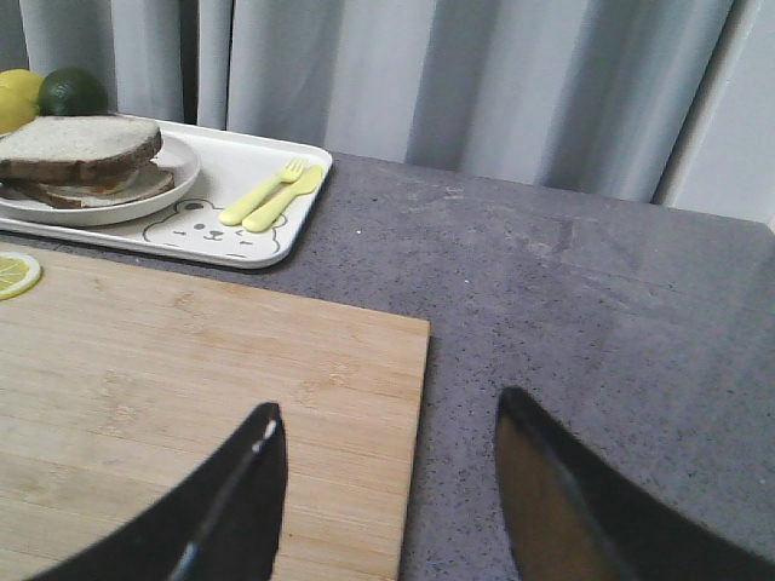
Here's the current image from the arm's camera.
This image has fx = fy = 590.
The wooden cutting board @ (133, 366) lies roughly 28.5 centimetres from the fingertips.
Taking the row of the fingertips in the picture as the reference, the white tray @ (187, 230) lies above it.
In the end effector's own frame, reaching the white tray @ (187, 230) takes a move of 17.7 centimetres left, 7.4 centimetres down and 40.3 centimetres forward.
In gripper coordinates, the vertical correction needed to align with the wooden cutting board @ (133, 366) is 10.4 centimetres down.
